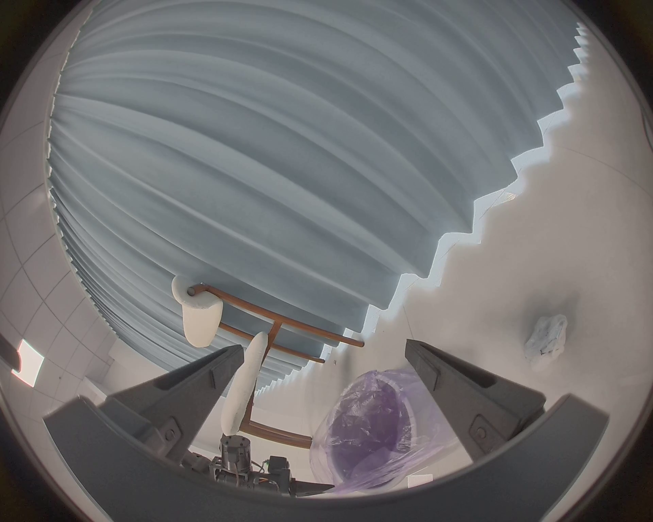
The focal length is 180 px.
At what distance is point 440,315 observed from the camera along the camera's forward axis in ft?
1.565

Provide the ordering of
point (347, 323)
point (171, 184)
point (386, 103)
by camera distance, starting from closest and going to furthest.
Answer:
1. point (386, 103)
2. point (171, 184)
3. point (347, 323)

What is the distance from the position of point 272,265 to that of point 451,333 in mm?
635

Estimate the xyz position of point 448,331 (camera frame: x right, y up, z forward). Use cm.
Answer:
(35.2, -19.9, 42.5)

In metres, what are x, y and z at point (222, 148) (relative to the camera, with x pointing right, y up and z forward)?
(-0.271, 0.297, 0.375)

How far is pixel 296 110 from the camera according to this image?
1.101 feet

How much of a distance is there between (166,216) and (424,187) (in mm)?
884

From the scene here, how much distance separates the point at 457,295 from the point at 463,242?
0.187 m

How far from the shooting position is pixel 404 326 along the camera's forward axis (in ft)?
1.930

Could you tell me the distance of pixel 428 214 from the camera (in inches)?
19.44

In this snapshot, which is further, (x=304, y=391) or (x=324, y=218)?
(x=304, y=391)

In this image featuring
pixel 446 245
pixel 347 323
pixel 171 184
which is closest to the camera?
pixel 171 184

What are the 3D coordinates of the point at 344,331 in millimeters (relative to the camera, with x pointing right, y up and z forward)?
(86, -319, 778)

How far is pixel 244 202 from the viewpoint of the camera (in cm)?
49.7

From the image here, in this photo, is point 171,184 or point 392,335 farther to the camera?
point 392,335

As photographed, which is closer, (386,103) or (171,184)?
(386,103)

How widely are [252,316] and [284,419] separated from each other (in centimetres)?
82.0

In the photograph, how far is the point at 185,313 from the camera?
63.6 centimetres

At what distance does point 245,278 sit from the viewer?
0.634 metres

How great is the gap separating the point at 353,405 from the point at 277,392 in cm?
134.0

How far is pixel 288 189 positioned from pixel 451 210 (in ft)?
1.500

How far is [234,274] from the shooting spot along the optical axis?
2.038 ft

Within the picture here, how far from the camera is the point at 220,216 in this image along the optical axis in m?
0.486
